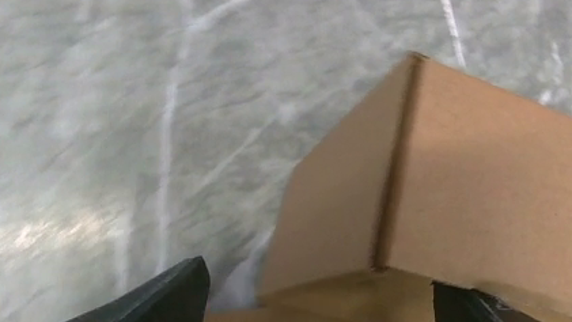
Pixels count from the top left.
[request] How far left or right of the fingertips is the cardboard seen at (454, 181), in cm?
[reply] 3.0 centimetres to the right
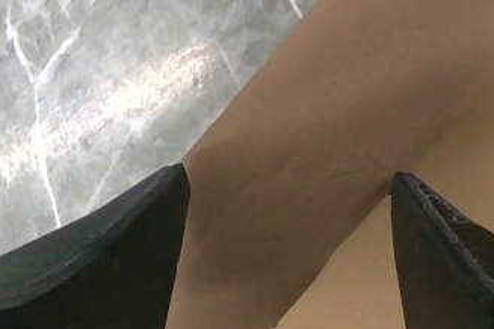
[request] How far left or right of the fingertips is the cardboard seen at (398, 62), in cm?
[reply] 2.8 centimetres to the right
